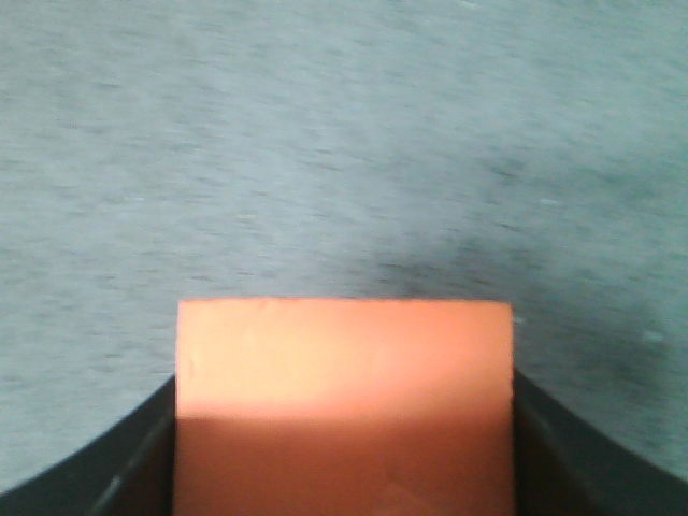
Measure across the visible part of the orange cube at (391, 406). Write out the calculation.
Physical size ≈ 5.7 cm
Endpoints: (176, 406), (511, 406)
Apparent size = 511 − 176 = 335 px
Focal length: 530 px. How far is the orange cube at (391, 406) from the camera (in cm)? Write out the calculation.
Distance from the camera = focal length × physical size / apparent size = 530 × 5.7 / 335 = 9.0 cm
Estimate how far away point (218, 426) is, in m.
0.09
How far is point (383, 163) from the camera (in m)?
0.24
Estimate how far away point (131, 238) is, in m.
0.25
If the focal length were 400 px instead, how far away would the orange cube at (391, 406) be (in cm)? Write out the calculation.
Distance from the camera = focal length × physical size / apparent size = 400 × 5.7 / 335 = 6.8 cm
